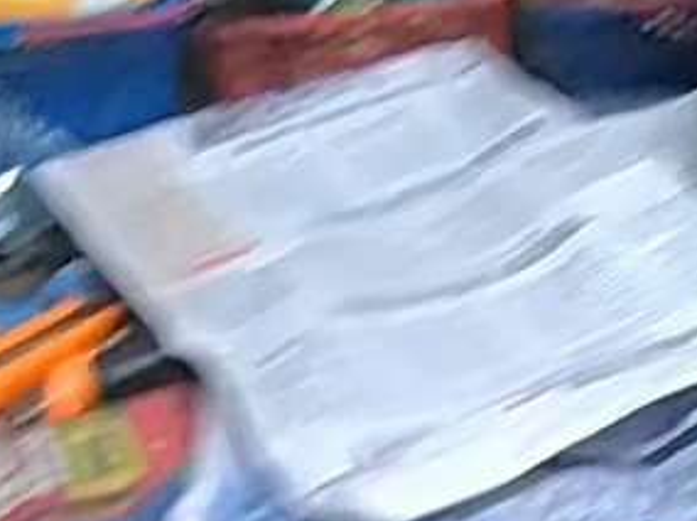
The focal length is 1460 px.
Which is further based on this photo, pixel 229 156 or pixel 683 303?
pixel 229 156

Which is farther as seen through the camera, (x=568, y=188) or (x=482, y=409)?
(x=568, y=188)

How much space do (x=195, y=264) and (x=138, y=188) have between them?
69 millimetres

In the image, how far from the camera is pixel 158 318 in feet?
2.012

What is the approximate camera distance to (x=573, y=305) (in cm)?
61.1

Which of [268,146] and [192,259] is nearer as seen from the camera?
[192,259]

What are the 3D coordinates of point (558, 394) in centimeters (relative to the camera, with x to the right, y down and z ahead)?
(8.0, 5.1, 55.7)

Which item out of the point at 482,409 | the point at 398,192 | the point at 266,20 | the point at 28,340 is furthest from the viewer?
the point at 266,20

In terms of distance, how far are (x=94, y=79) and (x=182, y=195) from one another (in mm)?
177

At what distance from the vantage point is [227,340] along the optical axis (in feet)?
1.948

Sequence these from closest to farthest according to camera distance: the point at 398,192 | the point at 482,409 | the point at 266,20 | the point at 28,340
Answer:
1. the point at 482,409
2. the point at 28,340
3. the point at 398,192
4. the point at 266,20

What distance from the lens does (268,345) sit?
23.36 inches

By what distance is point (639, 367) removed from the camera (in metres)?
0.569

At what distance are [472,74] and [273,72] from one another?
0.552 feet

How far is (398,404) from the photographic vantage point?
0.558 meters

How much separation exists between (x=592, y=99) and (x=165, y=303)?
1.264ft

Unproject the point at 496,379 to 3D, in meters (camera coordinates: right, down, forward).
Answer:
(0.058, 0.046, 0.572)

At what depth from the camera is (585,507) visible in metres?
0.508

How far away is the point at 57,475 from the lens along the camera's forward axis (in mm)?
571

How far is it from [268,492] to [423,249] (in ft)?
0.589

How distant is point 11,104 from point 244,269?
0.788 ft

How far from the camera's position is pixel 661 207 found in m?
0.665

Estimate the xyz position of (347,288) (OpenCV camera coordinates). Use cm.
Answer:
(-0.1, 1.2, 63.4)
